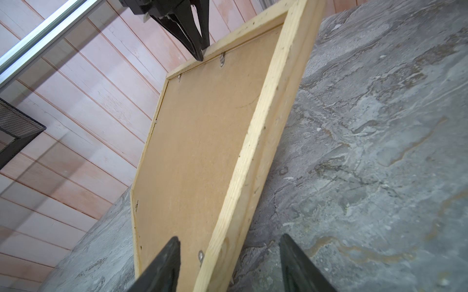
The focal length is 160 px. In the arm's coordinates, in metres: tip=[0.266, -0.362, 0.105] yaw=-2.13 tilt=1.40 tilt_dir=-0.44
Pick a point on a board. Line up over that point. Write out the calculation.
Board: pixel (202, 141)
Where the gripper would land: (291, 287)
Gap right in the image ≈ -0.029 m
Gap up in the image ≈ 0.113 m
Image right, in the arm's axes = (cos(yaw), sin(yaw)) = (cos(-2.13), sin(-2.13)) = (-0.531, -0.848)
Image up, in the arm's axes = (-sin(yaw), cos(yaw)) = (0.848, -0.531)
Move = gap right × image right + gap up × image up = -0.029 × (-0.531, -0.848) + 0.113 × (0.848, -0.531) = (0.111, -0.035) m
Target = tip + move = (0.266, -0.362) + (0.111, -0.035) = (0.377, -0.397) m
Length of the move = √(0.111² + (-0.035)²) = 0.116 m
Lined up already (within 0.02 m)? 0.116 ≥ 0.02, so no
